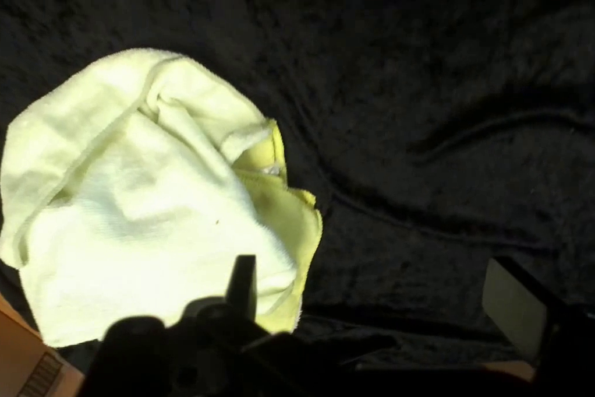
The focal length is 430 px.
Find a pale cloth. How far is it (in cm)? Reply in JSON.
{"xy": [132, 227], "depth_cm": 31.6}
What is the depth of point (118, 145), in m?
0.313
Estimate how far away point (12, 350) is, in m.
0.607
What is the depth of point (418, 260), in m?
0.435
